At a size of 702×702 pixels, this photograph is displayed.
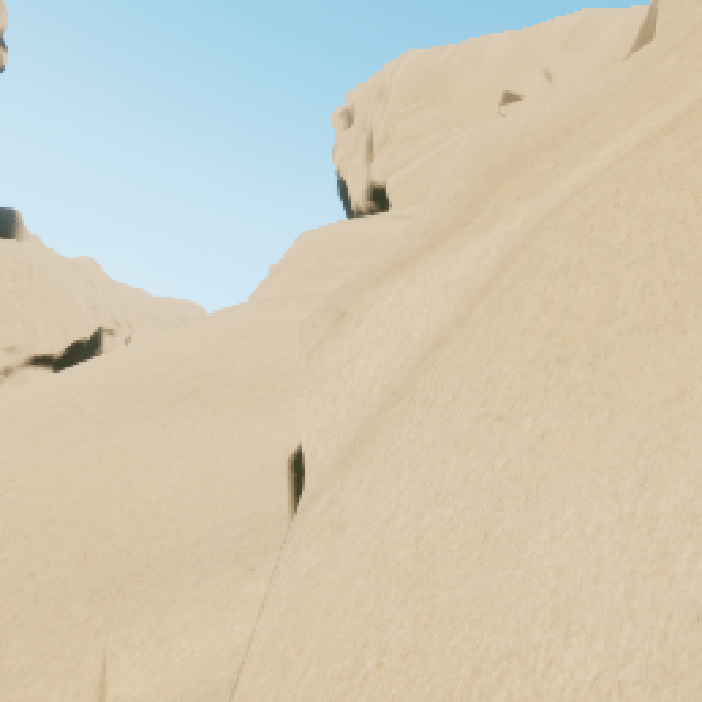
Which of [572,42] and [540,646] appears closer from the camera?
[540,646]

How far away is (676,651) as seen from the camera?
1493 millimetres

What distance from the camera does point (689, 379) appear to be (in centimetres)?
179

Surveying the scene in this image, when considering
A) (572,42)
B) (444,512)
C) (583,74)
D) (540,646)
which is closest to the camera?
(540,646)

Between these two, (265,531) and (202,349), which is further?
(202,349)

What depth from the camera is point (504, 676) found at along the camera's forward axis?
1.59m

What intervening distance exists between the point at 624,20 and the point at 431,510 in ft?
17.0

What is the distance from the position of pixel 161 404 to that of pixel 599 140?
7.22 feet

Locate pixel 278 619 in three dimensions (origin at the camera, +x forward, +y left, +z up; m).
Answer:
(2.18, 0.15, -0.62)

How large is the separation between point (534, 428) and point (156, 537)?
5.48ft

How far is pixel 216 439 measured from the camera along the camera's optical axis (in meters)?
3.67

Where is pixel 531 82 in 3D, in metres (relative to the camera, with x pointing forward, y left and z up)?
(17.26, -3.81, 5.59)

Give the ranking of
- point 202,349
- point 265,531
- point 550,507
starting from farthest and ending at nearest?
point 202,349, point 265,531, point 550,507

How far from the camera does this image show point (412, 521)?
78.1 inches

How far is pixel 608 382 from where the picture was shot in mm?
1979

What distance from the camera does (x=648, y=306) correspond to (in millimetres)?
2066

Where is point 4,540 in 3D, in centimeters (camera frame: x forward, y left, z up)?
(334, 116, -63)

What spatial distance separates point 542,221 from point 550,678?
4.63 feet

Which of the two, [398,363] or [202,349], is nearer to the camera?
[398,363]

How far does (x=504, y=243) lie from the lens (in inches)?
106

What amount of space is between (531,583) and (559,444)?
371 mm

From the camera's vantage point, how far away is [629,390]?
1938 mm

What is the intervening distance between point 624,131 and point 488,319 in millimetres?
979
